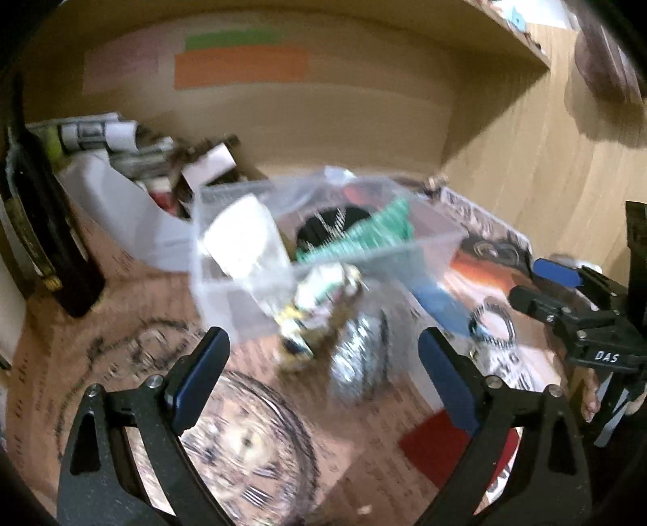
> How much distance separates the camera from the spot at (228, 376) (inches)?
6.5 in.
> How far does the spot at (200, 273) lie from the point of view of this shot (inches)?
5.5 in.
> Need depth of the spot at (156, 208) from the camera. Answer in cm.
25.8 cm.
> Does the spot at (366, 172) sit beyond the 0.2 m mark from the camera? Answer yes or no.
Yes.
